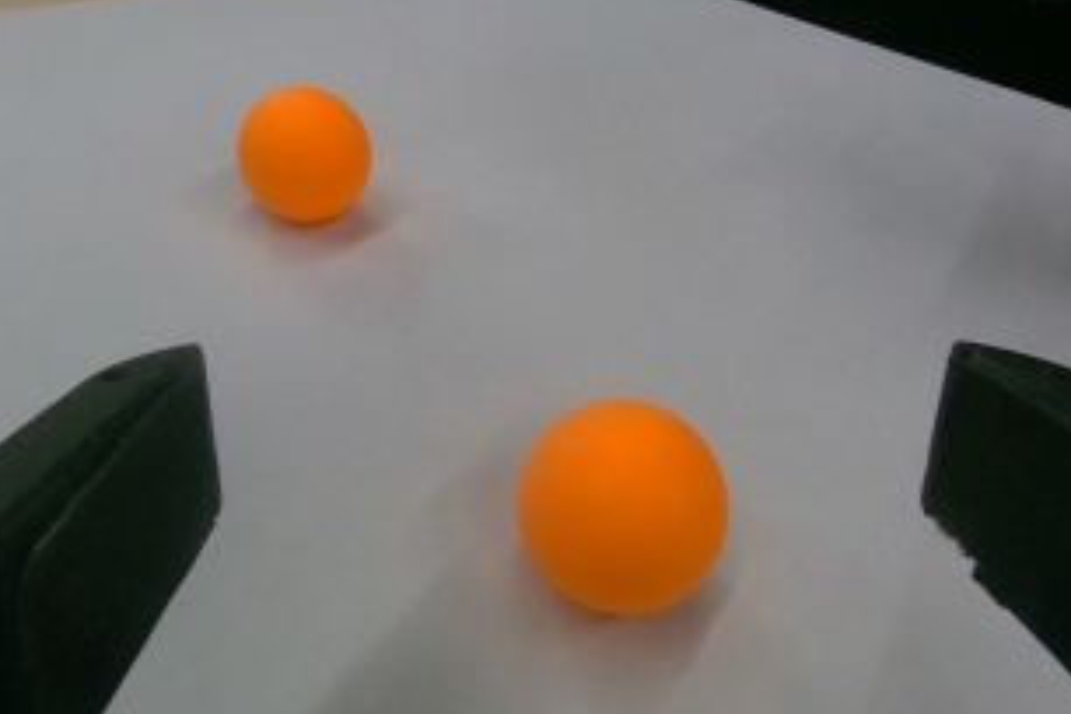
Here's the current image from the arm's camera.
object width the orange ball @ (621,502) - 0.038 m.
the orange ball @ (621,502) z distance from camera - 0.130 m.
